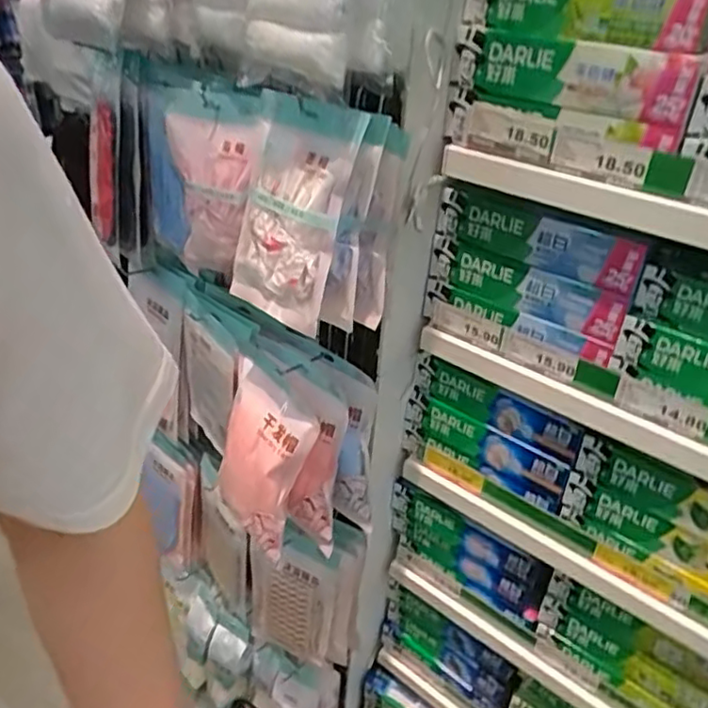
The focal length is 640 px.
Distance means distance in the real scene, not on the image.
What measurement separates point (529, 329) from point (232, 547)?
0.572m

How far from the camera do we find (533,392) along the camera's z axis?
733mm

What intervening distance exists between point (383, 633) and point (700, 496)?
2.203ft

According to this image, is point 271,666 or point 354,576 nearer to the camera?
point 354,576

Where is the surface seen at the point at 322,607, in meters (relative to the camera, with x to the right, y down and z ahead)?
(-0.046, 0.370, 0.931)

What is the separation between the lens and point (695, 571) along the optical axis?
715 millimetres

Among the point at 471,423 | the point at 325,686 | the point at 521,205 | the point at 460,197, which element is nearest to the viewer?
the point at 521,205

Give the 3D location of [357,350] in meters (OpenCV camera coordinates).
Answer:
(0.004, -0.004, 0.762)

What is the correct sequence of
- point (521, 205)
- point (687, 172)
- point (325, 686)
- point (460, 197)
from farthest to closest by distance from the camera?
point (325, 686) → point (460, 197) → point (521, 205) → point (687, 172)

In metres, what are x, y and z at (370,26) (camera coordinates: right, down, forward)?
(0.013, -0.264, 0.515)

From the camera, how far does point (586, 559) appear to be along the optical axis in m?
0.790

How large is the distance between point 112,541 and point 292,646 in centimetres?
66.8

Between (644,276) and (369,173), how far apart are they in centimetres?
30.6

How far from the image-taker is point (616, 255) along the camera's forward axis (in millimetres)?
653

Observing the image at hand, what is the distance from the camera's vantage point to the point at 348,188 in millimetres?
576

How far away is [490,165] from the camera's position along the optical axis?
2.205ft

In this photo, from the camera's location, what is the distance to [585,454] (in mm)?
752

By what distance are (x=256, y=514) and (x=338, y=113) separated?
44.1 cm

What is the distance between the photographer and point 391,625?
3.751ft

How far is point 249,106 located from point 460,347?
359 millimetres

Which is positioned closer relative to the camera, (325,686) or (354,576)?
(354,576)

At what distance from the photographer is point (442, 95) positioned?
0.675 m
